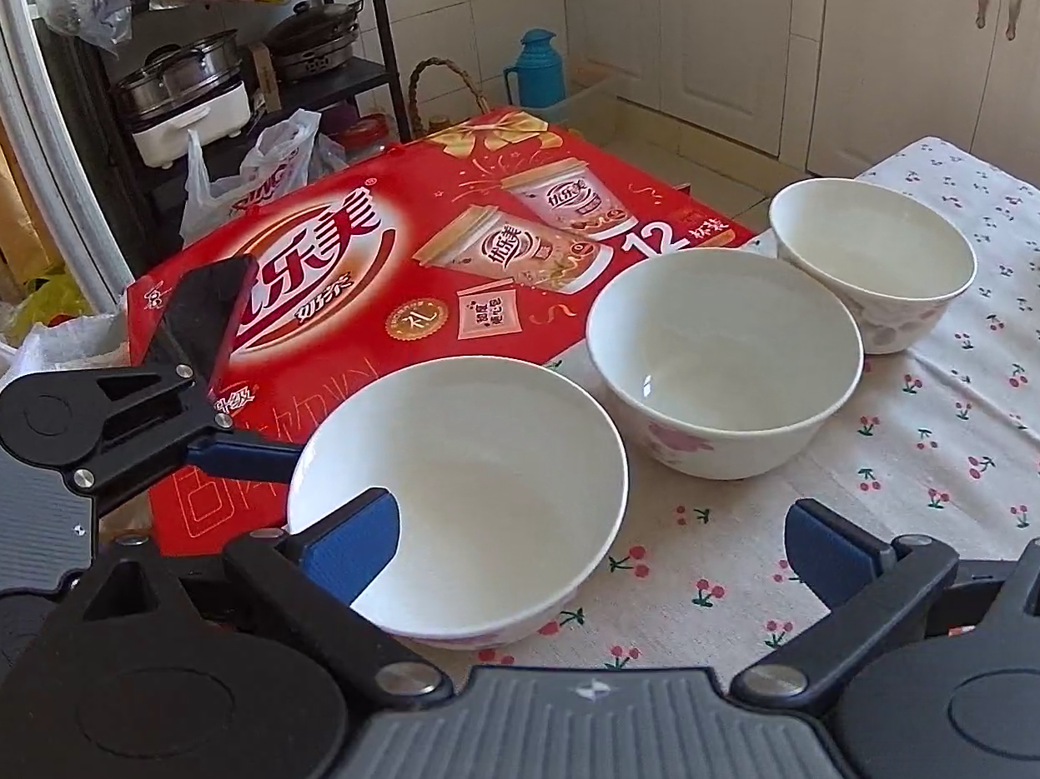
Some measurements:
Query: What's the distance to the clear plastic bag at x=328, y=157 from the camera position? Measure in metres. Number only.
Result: 0.928
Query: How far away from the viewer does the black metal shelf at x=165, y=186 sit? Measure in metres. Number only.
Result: 0.970
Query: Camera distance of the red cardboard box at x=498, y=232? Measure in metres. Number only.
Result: 0.442
